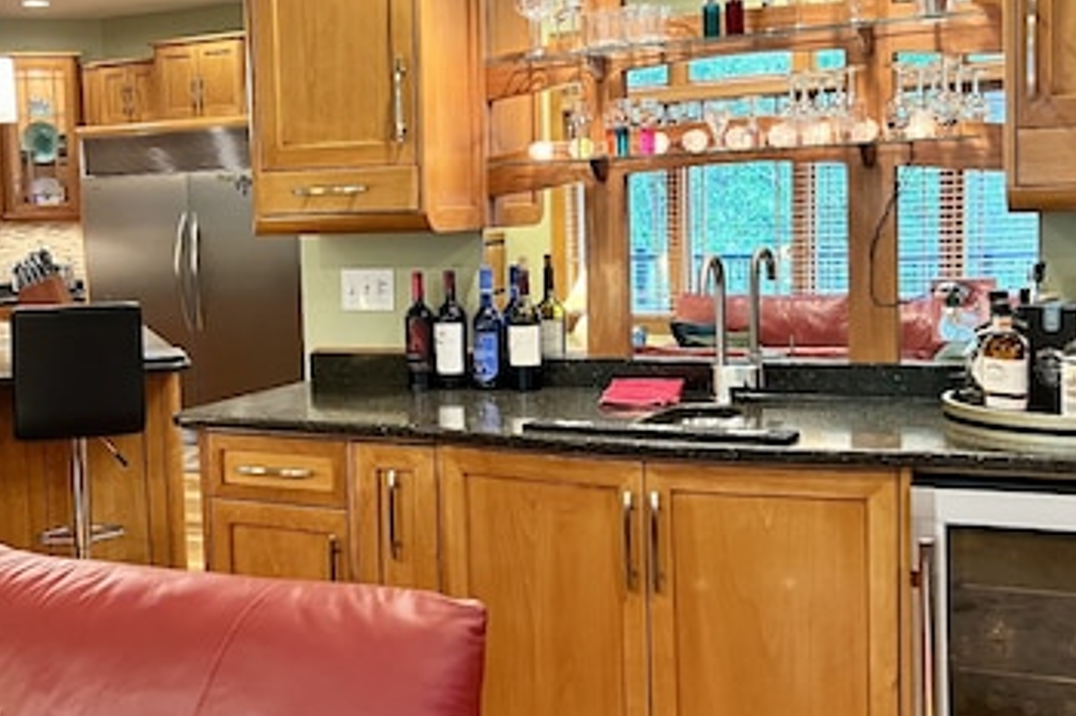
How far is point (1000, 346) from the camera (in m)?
2.750
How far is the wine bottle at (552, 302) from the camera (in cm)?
358.6
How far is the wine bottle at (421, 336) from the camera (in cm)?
363.7
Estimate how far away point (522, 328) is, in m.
3.498
